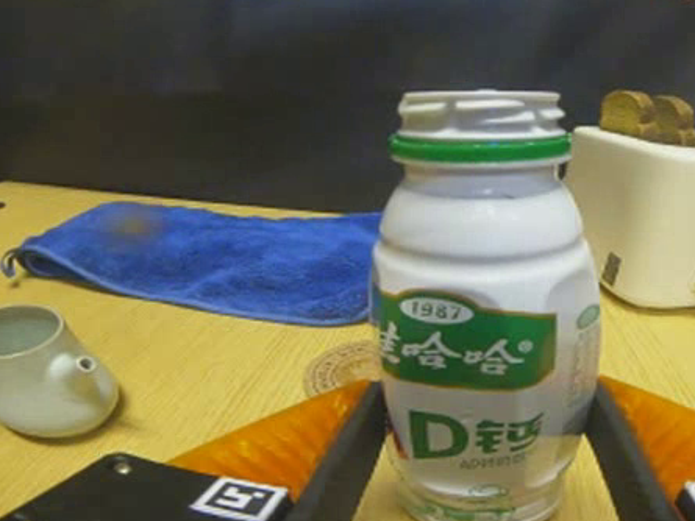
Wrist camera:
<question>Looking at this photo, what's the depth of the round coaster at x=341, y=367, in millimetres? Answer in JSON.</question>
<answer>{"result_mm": 258}</answer>
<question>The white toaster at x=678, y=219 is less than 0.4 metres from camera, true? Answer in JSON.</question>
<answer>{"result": true}</answer>
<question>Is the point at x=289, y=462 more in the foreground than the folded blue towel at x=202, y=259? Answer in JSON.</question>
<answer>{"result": true}</answer>
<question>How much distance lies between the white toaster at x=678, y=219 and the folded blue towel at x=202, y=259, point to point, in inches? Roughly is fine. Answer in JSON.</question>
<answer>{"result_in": 14}</answer>
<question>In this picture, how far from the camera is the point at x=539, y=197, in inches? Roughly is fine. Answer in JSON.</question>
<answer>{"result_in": 4}</answer>
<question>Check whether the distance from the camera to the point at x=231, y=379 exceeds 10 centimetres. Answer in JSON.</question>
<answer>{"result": true}</answer>
